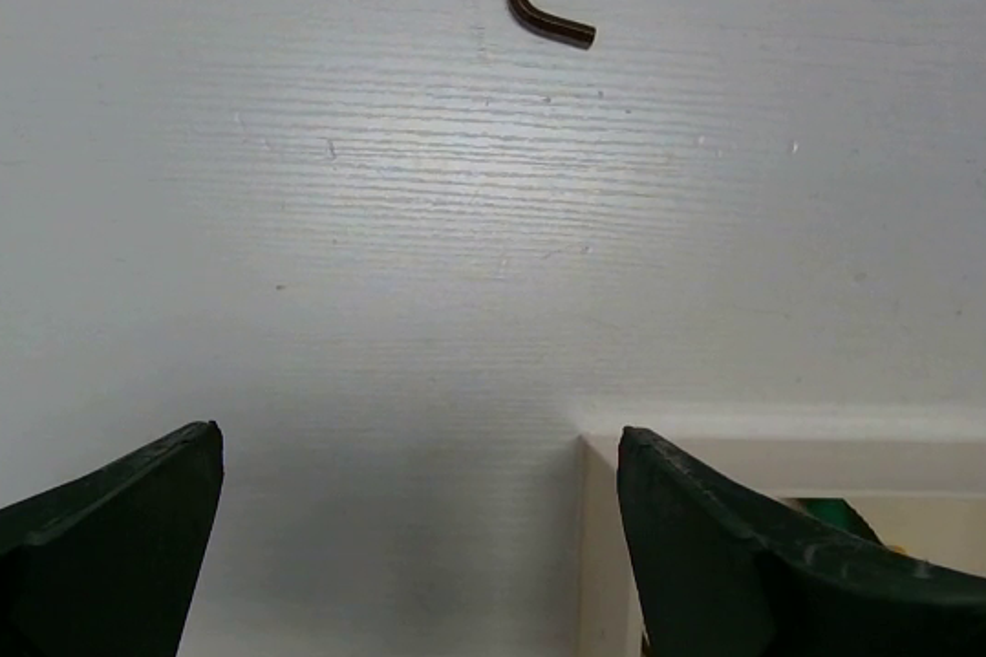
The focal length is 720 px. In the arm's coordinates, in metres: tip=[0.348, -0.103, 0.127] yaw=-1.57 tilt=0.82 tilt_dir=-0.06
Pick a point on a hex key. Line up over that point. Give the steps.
Hex key: at (555, 26)
Spot straight below the gripper: (410, 387)
Gap right in the image ≈ 0.051 m
Gap up in the image ≈ 0.128 m
Image right, in the arm's axes = (cos(yaw), sin(yaw)) = (cos(-1.57), sin(-1.57)) = (0.001, -1.000)
Image up, in the arm's axes = (-sin(yaw), cos(yaw)) = (1.000, 0.001)
Move = gap right · image right + gap up · image up = 0.051 · (0.001, -1.000) + 0.128 · (1.000, 0.001) = (0.128, -0.051) m
Target = tip + move = (0.348, -0.103) + (0.128, -0.051) = (0.476, -0.154) m
Distance to move = √(0.128² + (-0.051)²) = 0.138 m
Lined up to begin with (within 0.02 m)? 0.138 ≥ 0.02, so no
